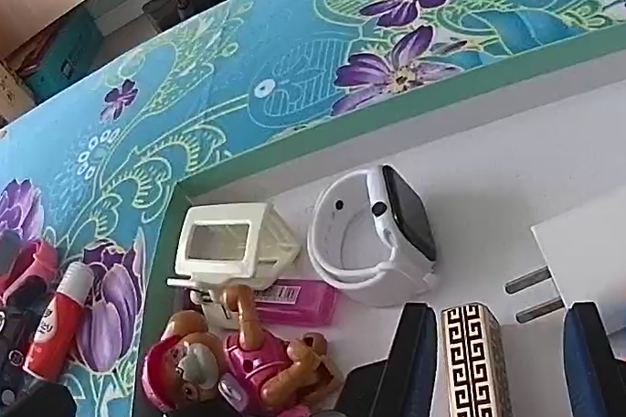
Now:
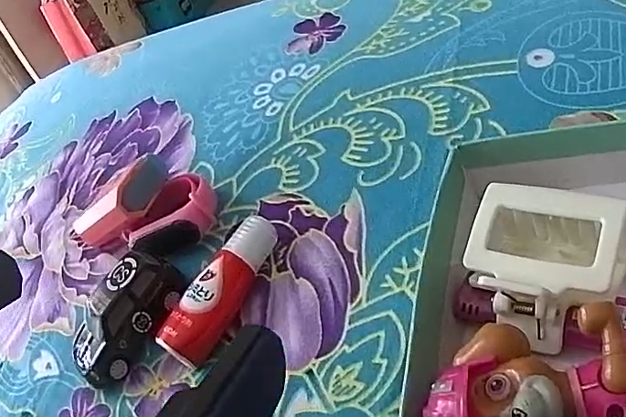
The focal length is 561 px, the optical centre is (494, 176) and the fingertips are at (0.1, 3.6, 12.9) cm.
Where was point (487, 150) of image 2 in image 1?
[197, 181]
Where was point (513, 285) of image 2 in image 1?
[198, 282]
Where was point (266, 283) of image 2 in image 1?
[90, 311]
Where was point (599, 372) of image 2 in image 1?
[238, 337]
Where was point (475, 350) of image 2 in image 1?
[168, 332]
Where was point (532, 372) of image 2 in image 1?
[196, 342]
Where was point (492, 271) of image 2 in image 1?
[189, 274]
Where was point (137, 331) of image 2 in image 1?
[14, 365]
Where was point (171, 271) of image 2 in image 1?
[30, 315]
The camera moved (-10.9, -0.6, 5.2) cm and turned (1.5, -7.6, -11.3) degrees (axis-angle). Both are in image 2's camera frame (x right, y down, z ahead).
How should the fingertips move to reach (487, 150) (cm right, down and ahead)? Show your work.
Match in image 1: (197, 181)
Lens distortion: too large to triangulate
Depth by eye ≈ 21.6 cm
Right of the camera = (x − centre x) × depth / focal length = (487 − 494) × 21.6 / 561 = -0.3 cm
Down from the camera = (y − centre y) × depth / focal length = (150 − 176) × 21.6 / 561 = -1.0 cm
From the fingertips = (right, down, depth) − fingertips = (-0.3, -1.0, 21.6) − (0.1, 3.6, 12.9) = (-0.4, -4.6, 8.7) cm
Between the fingers? no
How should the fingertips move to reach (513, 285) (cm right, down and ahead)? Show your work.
Match in image 1: (198, 282)
Lens distortion: too large to triangulate
Depth by eye ≈ 17.1 cm
Right of the camera = (x − centre x) × depth / focal length = (513 − 494) × 17.1 / 561 = 0.6 cm
Down from the camera = (y − centre y) × depth / focal length = (285 − 176) × 17.1 / 561 = 3.3 cm
From the fingertips = (right, down, depth) − fingertips = (0.6, 3.3, 17.1) − (0.1, 3.6, 12.9) = (0.5, -0.3, 4.2) cm
Between the fingers? no
